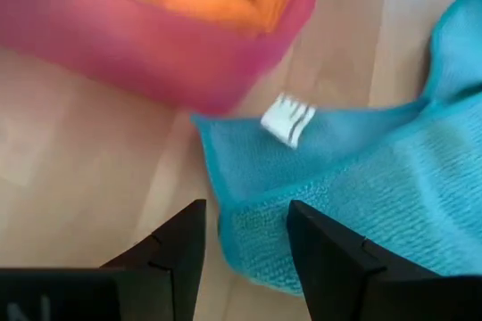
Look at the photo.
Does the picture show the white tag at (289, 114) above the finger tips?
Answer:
Yes
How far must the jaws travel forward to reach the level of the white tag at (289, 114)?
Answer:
About 42 millimeters
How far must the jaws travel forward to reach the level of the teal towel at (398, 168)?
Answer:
About 15 millimeters
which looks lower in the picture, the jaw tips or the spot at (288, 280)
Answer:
The spot at (288, 280)
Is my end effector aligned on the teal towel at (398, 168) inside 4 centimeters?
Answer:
No
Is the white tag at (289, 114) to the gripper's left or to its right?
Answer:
Right
